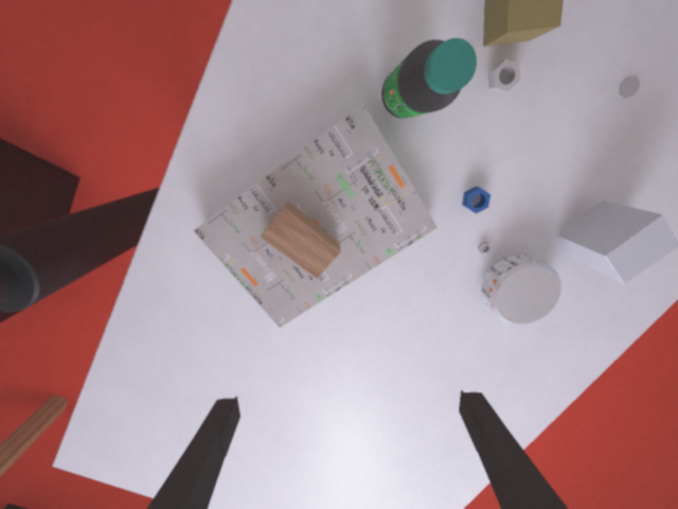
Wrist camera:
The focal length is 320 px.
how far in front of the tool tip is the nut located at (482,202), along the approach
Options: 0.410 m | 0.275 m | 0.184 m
0.275 m
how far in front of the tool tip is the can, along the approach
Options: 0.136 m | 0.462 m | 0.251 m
0.251 m
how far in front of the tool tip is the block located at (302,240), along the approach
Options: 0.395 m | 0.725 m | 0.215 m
0.215 m
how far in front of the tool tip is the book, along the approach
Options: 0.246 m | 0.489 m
0.246 m
